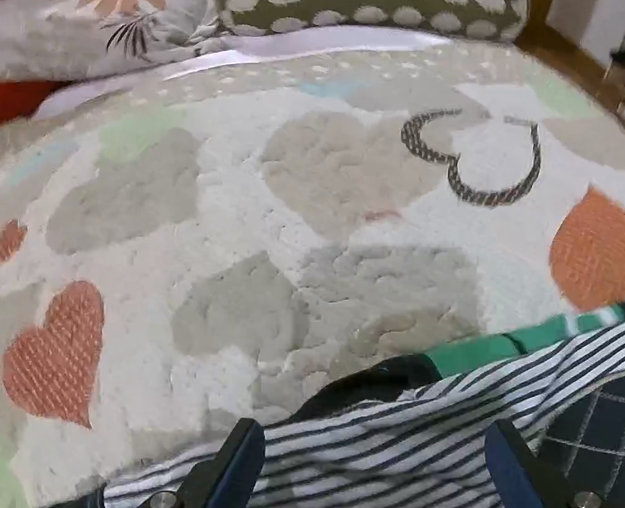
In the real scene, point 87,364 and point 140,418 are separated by 49 mm, point to point.
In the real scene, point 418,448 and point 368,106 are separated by 255 mm, point to point.
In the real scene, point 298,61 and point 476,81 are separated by 183 mm, point to point.
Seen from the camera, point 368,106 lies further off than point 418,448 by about 167 mm.
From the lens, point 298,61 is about 366 mm away.
